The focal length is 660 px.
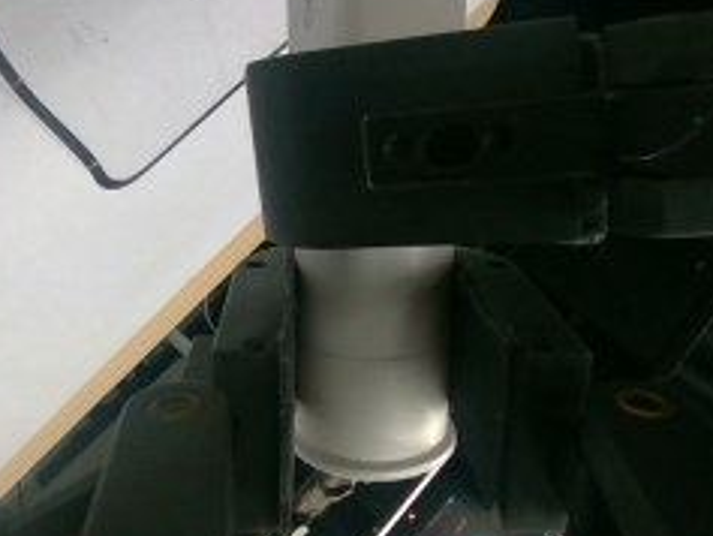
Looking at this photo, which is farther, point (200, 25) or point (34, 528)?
point (200, 25)

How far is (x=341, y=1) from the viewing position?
0.076m

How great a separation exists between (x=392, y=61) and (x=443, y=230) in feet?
0.064

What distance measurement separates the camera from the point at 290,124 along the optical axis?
74mm

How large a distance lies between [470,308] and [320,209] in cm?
2.4

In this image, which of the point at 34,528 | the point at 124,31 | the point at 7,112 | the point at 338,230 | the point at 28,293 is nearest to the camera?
the point at 34,528

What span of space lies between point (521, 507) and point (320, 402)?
0.098 ft

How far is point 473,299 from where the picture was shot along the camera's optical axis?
0.282ft

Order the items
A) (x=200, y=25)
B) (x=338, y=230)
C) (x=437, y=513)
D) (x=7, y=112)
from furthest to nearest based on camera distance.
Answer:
(x=437, y=513) → (x=200, y=25) → (x=7, y=112) → (x=338, y=230)

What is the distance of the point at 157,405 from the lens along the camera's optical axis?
67mm

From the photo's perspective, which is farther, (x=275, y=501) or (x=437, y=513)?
(x=437, y=513)

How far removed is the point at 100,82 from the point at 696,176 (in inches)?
8.74

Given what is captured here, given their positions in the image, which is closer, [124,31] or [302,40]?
[302,40]

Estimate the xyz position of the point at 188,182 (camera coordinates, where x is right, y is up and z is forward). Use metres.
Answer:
(-0.088, 0.045, 0.336)

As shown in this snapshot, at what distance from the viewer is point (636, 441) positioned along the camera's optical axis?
6.4cm

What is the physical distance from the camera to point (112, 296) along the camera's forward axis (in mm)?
350

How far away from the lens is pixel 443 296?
0.092 m

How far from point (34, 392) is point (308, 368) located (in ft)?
1.021

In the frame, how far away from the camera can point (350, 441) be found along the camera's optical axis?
9.2 centimetres

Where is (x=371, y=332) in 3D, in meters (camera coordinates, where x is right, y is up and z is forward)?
(0.002, -0.009, 0.089)

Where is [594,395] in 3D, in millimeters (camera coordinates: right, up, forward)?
(25, -14, 71)

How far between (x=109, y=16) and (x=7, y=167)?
6.5 centimetres

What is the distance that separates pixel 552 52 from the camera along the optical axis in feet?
0.224
